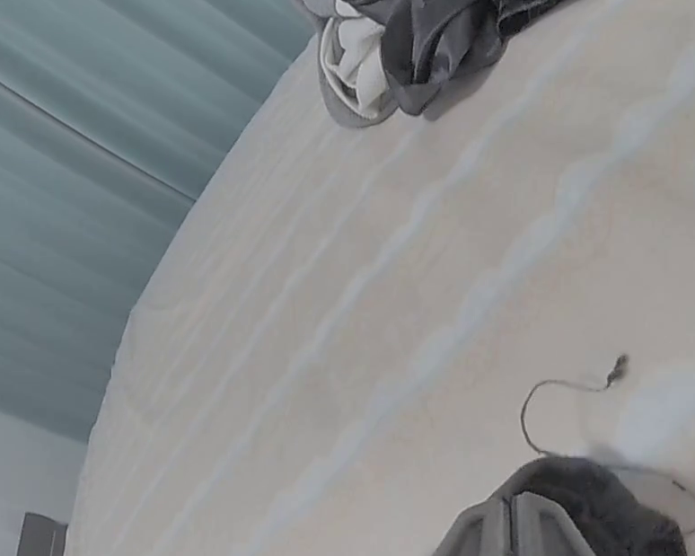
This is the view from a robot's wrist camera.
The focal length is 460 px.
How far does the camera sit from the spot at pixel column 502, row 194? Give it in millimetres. Approximately 180 mm
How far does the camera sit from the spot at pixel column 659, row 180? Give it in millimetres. Approximately 116 mm
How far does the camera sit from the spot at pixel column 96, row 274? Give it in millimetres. Approximately 1878 mm
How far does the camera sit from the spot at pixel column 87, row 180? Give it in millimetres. Approximately 1649 mm
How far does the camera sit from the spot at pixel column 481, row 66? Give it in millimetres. Approximately 238 mm
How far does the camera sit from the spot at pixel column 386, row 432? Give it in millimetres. Approximately 178 mm
